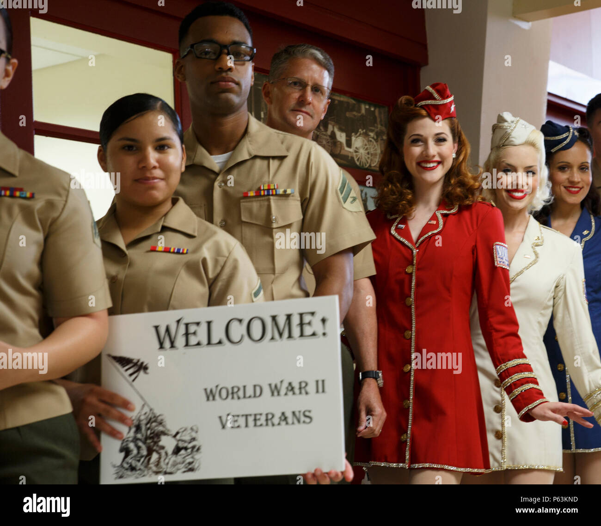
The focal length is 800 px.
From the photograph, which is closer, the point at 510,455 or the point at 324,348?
the point at 324,348

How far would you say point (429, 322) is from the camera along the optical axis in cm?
244

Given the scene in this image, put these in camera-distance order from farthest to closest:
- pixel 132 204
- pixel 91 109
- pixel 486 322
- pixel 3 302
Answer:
pixel 91 109 → pixel 486 322 → pixel 132 204 → pixel 3 302

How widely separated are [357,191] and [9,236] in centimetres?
130

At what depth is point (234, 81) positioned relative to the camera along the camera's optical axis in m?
2.14

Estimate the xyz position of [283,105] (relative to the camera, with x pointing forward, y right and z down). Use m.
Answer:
(2.89, -0.06, -0.57)

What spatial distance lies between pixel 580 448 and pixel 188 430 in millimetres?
1808

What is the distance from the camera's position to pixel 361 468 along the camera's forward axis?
353cm

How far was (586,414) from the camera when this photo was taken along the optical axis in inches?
87.7

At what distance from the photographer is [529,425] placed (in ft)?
8.55

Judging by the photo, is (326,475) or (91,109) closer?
(326,475)

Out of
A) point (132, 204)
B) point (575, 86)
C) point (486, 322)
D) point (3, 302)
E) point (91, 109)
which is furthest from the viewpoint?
point (575, 86)

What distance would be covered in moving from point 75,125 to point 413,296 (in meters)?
1.53

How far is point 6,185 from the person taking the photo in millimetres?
1605

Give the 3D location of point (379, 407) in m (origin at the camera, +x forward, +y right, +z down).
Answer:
(2.36, 0.23, 0.42)

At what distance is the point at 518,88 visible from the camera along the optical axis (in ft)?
15.0

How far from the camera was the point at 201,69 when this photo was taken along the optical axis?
2145 millimetres

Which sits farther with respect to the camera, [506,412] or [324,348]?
[506,412]

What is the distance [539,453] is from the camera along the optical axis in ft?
8.50

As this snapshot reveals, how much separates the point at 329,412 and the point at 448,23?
11.2 feet

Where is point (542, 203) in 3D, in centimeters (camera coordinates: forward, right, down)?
(297, 89, -22)

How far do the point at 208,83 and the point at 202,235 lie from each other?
0.47 metres

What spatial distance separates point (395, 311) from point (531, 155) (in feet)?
2.83
